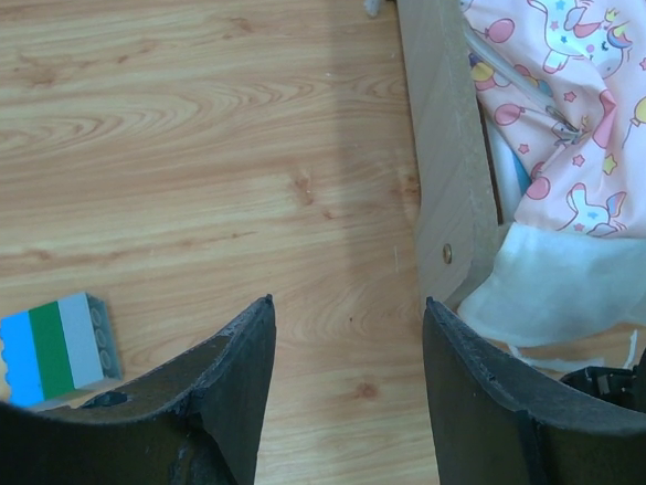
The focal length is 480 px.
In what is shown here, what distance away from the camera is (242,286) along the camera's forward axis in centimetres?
37.3

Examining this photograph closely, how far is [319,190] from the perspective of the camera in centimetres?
40.0

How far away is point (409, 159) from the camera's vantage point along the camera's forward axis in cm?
40.9

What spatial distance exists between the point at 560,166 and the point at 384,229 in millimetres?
164

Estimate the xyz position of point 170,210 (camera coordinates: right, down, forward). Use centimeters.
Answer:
(-12.3, -2.6, 39.5)

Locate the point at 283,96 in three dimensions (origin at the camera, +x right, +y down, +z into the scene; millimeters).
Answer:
(-35, -130, 432)

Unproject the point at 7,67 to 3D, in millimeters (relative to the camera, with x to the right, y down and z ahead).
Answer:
(-281, -155, 444)

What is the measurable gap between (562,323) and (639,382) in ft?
0.41

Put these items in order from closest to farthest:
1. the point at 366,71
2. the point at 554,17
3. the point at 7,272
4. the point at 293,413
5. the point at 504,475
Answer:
the point at 504,475 < the point at 554,17 < the point at 293,413 < the point at 7,272 < the point at 366,71

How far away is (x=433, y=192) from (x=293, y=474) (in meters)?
0.21

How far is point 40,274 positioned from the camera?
0.38 m

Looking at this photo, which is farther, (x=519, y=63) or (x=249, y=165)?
(x=249, y=165)

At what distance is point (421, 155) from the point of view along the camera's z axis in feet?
1.11

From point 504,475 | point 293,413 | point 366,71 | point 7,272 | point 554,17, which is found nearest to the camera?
point 504,475

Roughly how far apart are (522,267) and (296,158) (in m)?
0.22

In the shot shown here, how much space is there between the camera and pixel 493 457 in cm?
7.3

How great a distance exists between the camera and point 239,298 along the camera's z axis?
0.37 metres

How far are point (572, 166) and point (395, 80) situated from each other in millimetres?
233

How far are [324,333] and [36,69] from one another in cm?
35.0

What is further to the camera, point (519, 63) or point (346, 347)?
point (346, 347)

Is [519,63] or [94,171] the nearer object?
[519,63]

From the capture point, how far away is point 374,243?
38.3 centimetres

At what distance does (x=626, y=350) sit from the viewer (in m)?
0.35
